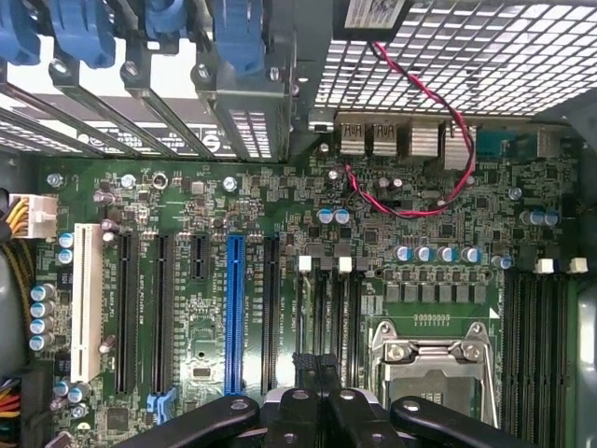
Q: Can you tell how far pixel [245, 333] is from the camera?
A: About 21.7 cm.
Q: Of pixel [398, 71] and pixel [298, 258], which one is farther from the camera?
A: Pixel [298, 258].
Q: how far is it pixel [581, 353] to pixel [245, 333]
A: About 20.7 cm.
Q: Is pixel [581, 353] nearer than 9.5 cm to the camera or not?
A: No.
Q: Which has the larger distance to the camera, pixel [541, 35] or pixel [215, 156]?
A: Pixel [215, 156].
